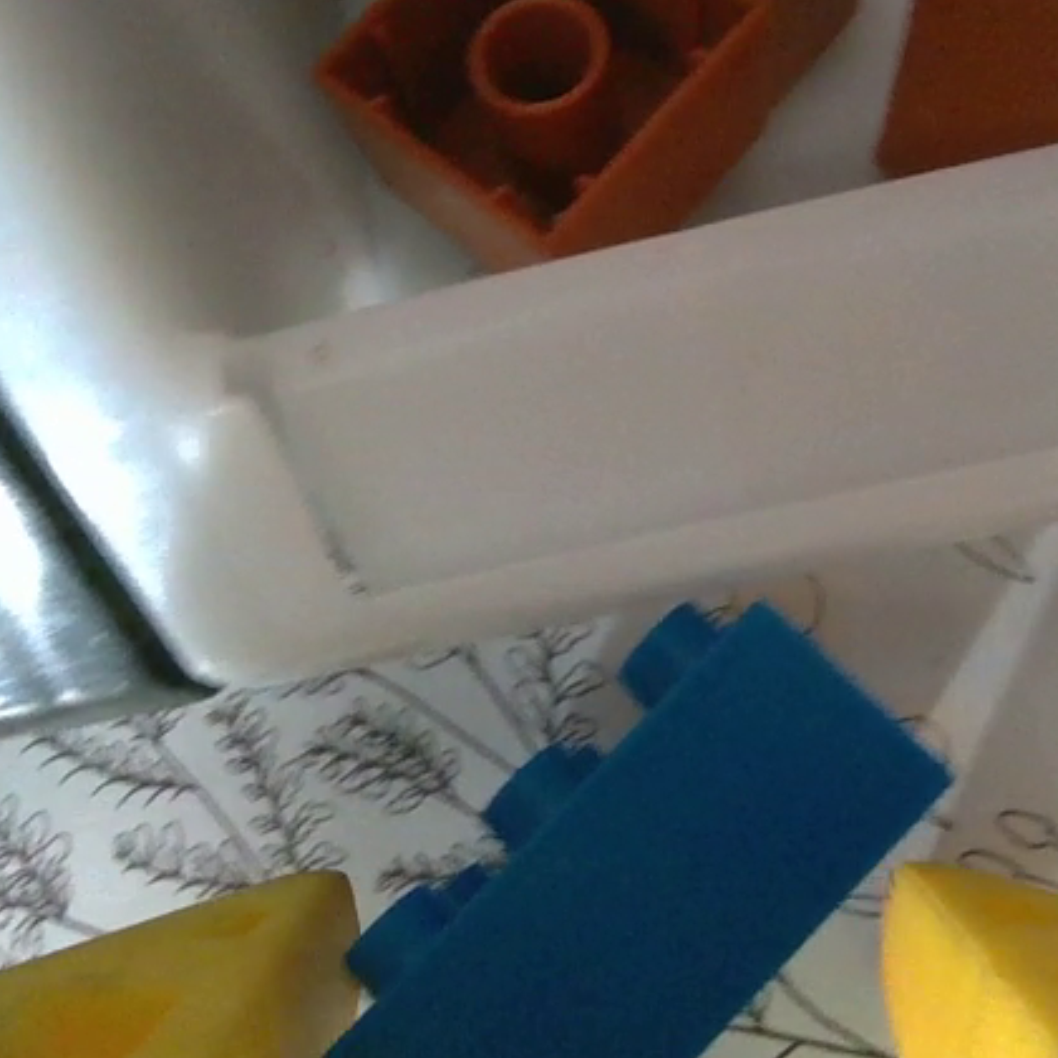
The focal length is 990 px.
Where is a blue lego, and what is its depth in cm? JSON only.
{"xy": [547, 988], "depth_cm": 6.9}
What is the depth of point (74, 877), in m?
0.109
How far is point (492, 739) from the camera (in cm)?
10.6
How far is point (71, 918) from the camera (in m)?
0.109
